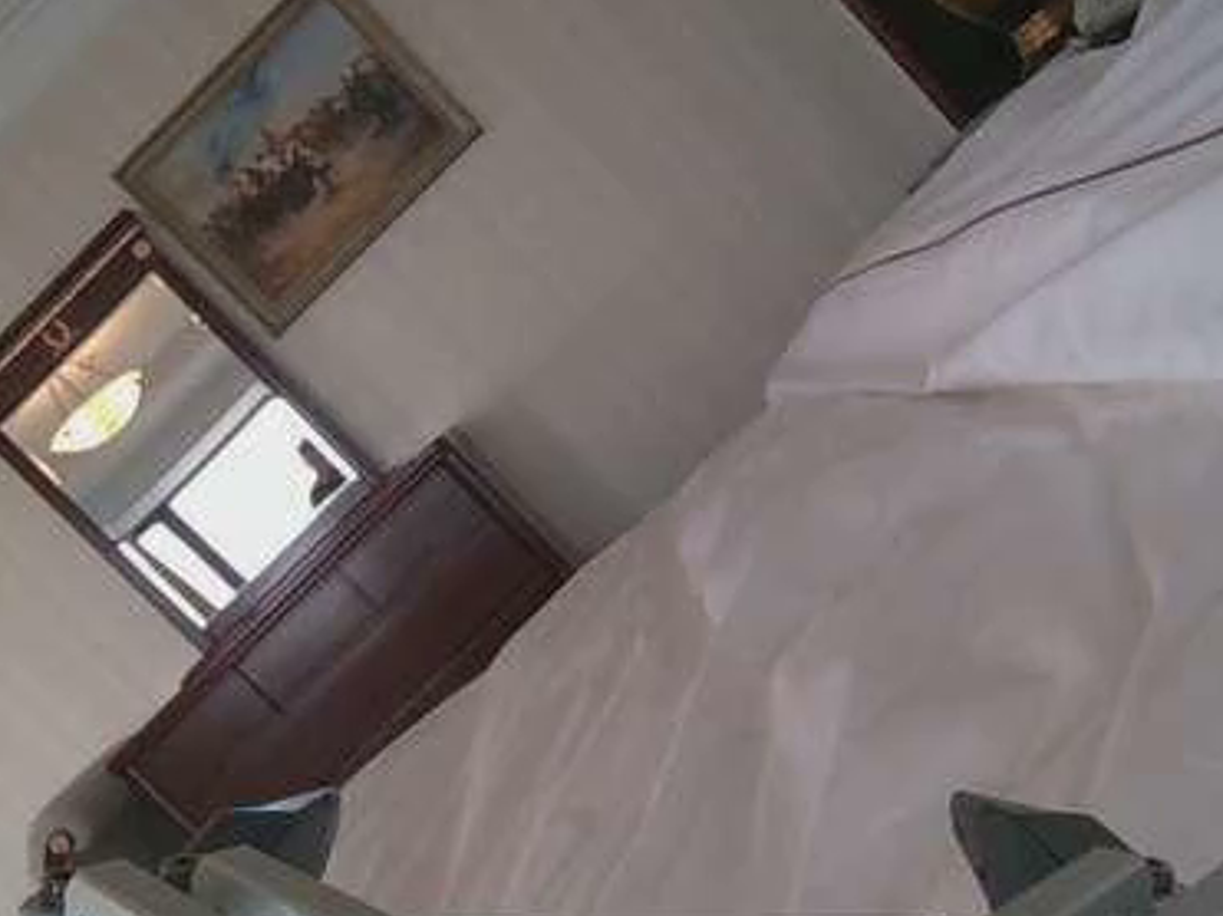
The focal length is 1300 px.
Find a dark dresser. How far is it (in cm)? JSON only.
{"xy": [400, 594], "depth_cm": 315.6}
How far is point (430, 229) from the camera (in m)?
3.536
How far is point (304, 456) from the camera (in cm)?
356.8
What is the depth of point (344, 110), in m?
3.483
